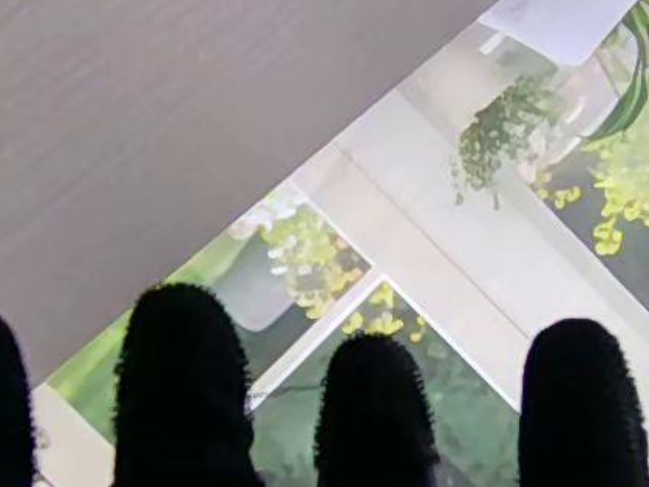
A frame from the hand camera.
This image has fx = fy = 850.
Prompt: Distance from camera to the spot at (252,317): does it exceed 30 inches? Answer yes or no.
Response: no

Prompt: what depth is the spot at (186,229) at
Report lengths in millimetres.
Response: That's 479 millimetres.

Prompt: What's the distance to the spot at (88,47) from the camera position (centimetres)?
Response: That's 26.1 centimetres.

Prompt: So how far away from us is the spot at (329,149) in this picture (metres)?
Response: The depth is 0.613 metres.

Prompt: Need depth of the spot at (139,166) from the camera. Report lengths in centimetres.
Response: Roughly 36.4 centimetres from the viewpoint.

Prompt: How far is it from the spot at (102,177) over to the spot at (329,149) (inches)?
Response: Around 11.5 inches.

